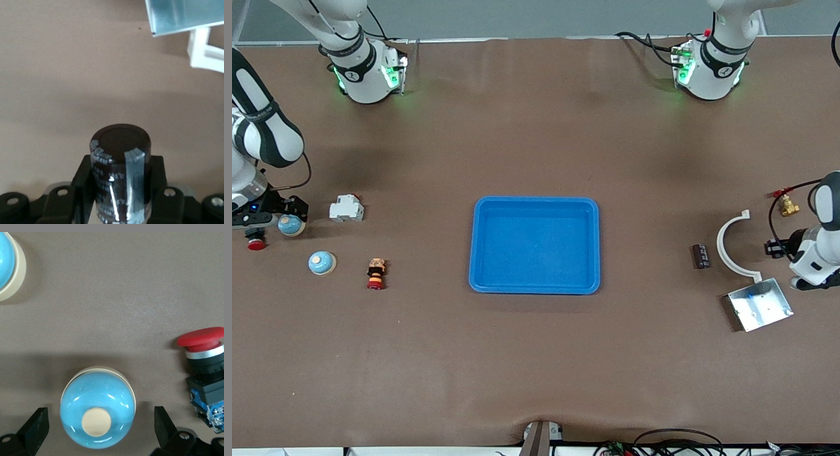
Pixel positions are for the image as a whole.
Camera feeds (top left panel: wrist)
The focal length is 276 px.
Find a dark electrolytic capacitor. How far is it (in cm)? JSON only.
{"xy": [118, 177], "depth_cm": 12.3}
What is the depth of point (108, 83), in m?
0.199
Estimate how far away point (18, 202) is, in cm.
10.8
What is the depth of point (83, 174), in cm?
13.7
